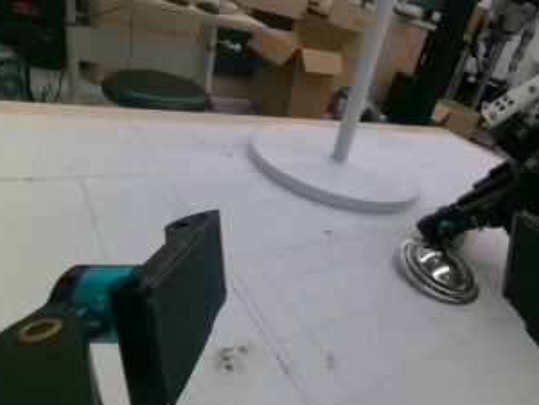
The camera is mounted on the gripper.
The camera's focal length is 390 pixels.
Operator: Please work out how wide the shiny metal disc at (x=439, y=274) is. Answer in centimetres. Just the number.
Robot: 6.9
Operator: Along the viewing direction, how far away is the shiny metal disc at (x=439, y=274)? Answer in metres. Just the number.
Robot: 0.312
